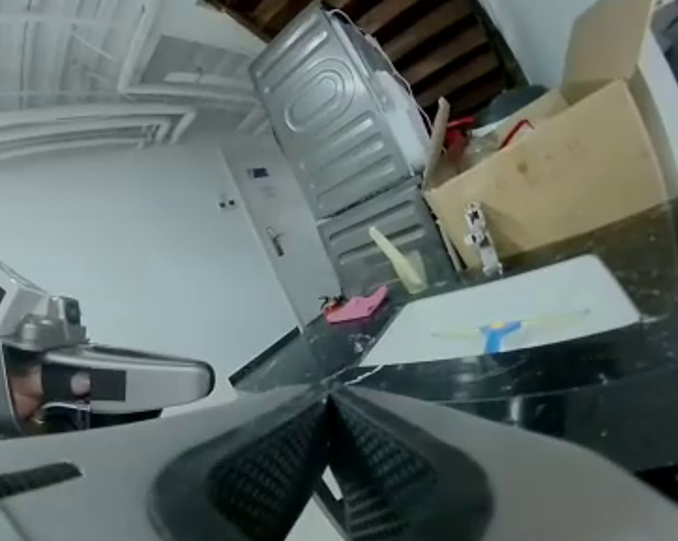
Operator: Between point x=96, y=324 and point x=235, y=358, how much farther out is the latter?
Robot: 0.73m
Operator: Depth order question: does point x=515, y=23 come after point x=411, y=75 going away from the camera?
Robot: no
Operator: Given point x=358, y=102 and point x=231, y=25, return the one closer to the camera.
Robot: point x=358, y=102
Operator: What's the depth to point x=577, y=137?
Robot: 0.45m
Operator: How far does point x=358, y=102 sit from point x=515, y=23?
Robot: 1.36m
